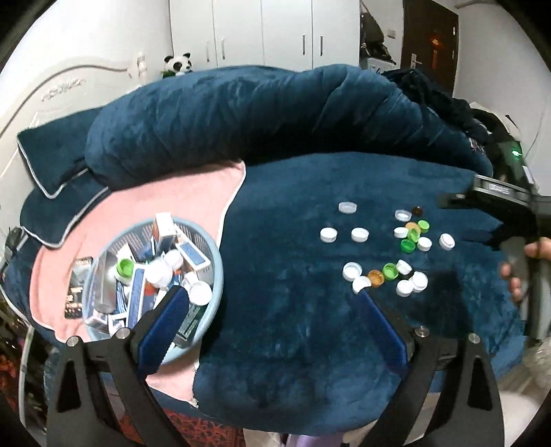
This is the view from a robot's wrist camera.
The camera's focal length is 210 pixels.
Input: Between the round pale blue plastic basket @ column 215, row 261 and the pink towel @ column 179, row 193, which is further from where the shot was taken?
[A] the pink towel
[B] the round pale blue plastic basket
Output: [A] the pink towel
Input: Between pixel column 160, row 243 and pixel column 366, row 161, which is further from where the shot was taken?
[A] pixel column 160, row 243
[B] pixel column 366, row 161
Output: [B] pixel column 366, row 161
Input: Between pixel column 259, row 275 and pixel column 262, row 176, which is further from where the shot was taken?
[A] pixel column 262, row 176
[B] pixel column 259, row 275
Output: [A] pixel column 262, row 176
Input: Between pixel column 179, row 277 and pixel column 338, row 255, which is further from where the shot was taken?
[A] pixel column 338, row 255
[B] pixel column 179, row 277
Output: [A] pixel column 338, row 255
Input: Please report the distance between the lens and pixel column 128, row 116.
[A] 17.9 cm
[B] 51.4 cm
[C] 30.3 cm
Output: [B] 51.4 cm
